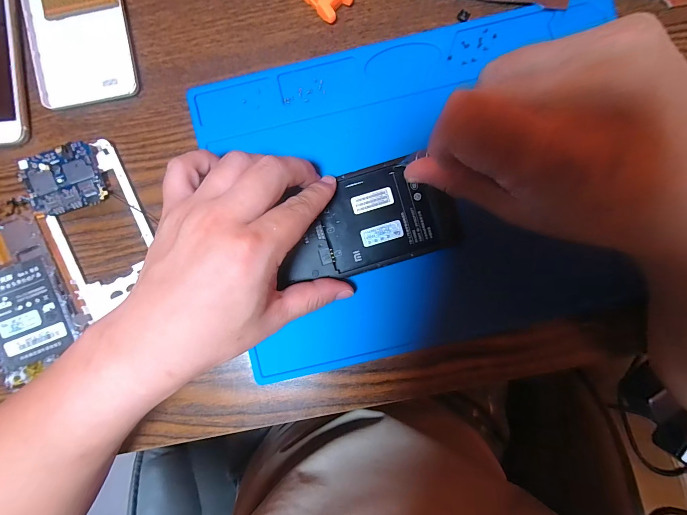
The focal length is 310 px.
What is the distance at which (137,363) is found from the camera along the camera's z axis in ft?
0.533

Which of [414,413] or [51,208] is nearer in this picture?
[51,208]

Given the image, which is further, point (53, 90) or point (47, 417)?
point (53, 90)

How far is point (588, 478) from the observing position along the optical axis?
1.349ft

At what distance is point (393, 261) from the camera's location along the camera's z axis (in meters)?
0.229

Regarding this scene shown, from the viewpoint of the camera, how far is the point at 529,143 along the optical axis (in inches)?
4.22

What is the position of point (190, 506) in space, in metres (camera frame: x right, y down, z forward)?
(-0.222, 0.361, 0.443)

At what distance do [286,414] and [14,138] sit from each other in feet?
0.964

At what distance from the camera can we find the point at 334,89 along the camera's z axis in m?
0.229

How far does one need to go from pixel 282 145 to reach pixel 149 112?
0.341 feet

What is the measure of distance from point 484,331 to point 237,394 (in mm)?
199

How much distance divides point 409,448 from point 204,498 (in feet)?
1.171

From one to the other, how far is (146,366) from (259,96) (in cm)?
19.6

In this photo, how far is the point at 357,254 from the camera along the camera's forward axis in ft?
0.746

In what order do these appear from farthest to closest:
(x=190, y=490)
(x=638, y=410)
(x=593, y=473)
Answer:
(x=638, y=410), (x=190, y=490), (x=593, y=473)

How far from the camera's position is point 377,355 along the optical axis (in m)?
0.233

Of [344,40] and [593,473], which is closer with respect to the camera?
[344,40]

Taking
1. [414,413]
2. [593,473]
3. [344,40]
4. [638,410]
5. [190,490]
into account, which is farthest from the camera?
[638,410]

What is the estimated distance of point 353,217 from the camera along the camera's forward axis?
22.8cm

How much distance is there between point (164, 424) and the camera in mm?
237

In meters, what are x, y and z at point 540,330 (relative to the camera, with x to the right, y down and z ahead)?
(0.154, 0.057, 0.238)

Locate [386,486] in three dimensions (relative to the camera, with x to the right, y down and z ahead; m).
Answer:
(0.039, 0.207, 0.276)

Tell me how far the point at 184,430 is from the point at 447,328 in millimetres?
219
